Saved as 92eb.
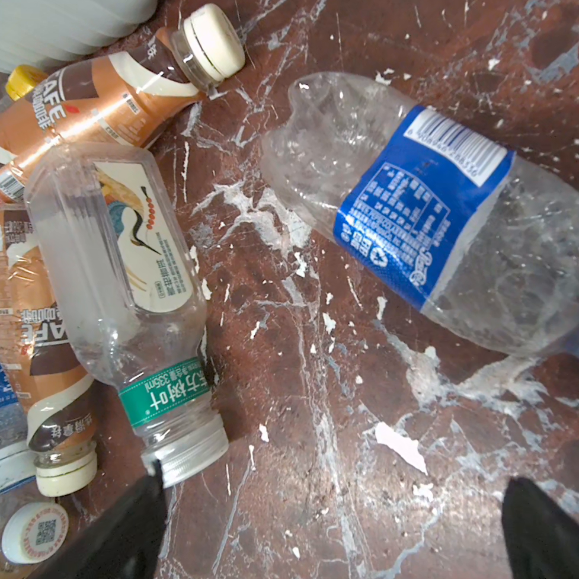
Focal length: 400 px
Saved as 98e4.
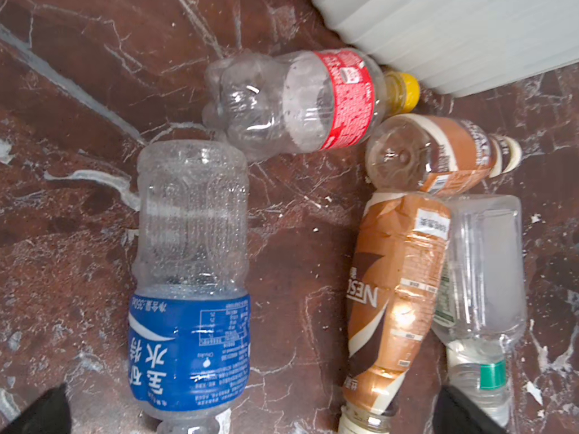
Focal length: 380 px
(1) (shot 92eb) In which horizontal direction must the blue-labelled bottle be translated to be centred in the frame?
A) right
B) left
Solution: B
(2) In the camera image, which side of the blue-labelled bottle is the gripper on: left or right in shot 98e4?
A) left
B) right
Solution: B
